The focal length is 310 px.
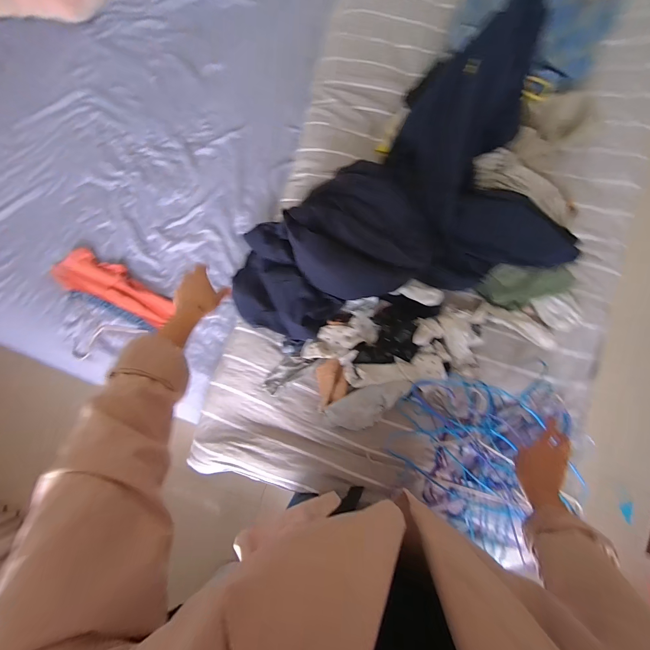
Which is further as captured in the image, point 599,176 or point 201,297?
point 599,176

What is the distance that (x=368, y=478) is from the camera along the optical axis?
0.660 meters

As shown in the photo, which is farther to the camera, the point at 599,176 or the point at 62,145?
the point at 62,145

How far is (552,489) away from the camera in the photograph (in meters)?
0.481

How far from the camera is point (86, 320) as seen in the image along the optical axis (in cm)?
83.9

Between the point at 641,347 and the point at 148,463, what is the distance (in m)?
1.775

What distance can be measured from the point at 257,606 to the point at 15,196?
49.00 inches

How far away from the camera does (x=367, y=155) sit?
0.783 meters

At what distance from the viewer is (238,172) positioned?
879 millimetres

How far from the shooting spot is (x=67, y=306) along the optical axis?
2.756ft

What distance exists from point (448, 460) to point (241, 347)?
21.01 inches

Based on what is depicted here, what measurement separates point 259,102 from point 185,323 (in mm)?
771

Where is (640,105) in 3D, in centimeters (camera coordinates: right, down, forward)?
(78.0, -54.2, 76.6)

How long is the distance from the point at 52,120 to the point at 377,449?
1328 millimetres

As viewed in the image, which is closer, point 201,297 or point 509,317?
point 201,297

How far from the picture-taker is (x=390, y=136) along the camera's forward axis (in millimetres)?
777

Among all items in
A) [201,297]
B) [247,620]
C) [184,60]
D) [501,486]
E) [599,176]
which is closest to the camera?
[247,620]

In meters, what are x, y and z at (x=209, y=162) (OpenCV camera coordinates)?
(-0.332, -0.467, 0.890)

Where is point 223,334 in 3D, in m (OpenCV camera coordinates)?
(-0.270, 0.025, 0.828)

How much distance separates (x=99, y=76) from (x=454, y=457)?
1.446 m

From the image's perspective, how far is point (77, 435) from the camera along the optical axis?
0.952 ft

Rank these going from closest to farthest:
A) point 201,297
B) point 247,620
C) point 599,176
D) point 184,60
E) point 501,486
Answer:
point 247,620
point 201,297
point 501,486
point 599,176
point 184,60

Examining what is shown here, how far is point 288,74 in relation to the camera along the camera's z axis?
2.847 feet
